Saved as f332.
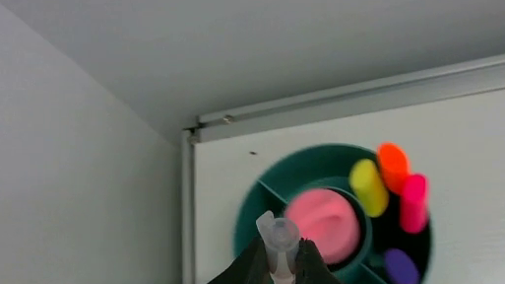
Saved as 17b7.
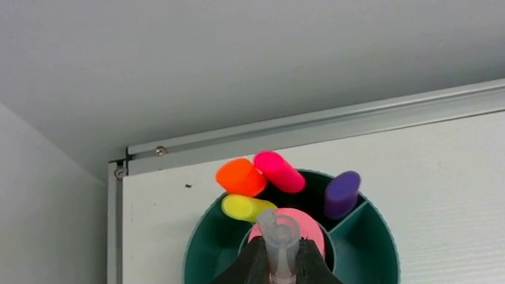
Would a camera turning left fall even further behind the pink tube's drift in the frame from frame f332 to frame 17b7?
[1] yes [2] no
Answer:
2
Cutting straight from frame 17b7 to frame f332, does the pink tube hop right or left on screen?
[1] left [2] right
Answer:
2
